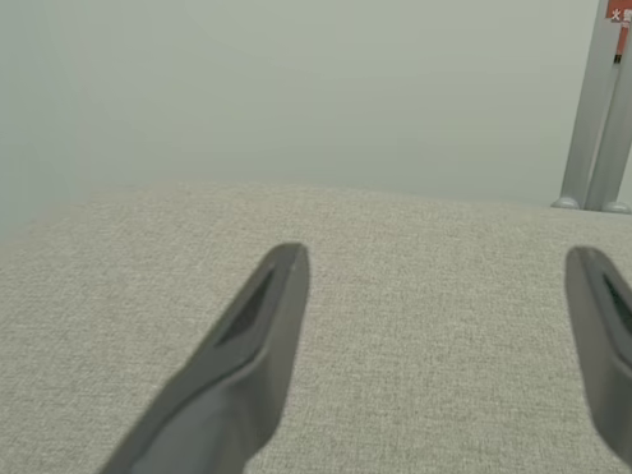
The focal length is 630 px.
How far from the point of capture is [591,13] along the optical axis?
66.1 cm

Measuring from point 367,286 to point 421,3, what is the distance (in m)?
0.452

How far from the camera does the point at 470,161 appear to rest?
0.769 m

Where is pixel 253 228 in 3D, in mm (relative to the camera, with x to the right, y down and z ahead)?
(-40, -6, 430)

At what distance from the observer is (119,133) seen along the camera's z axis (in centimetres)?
82.9

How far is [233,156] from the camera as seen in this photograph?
818 millimetres

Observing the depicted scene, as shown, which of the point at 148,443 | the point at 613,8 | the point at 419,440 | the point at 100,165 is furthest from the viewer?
the point at 100,165

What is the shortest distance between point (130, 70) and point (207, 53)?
98 mm

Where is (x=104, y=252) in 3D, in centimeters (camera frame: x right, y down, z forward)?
(-12.9, 0.9, 41.0)

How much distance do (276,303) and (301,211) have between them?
0.360 metres

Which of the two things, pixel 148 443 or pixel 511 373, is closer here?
pixel 148 443

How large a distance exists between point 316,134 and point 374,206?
346mm

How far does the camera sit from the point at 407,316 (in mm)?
330

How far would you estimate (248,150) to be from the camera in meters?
0.811

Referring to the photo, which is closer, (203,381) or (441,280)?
(203,381)

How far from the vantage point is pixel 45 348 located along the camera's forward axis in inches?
12.97

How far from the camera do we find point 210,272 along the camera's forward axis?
0.380 metres

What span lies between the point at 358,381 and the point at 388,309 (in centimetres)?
5.7

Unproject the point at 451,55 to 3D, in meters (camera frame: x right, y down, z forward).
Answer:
(0.157, -0.212, 0.711)

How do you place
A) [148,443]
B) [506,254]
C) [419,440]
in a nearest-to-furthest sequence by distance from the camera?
[148,443]
[419,440]
[506,254]

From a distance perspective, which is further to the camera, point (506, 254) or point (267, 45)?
point (267, 45)

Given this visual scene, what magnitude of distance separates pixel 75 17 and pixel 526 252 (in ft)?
2.015

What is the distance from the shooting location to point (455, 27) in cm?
69.6
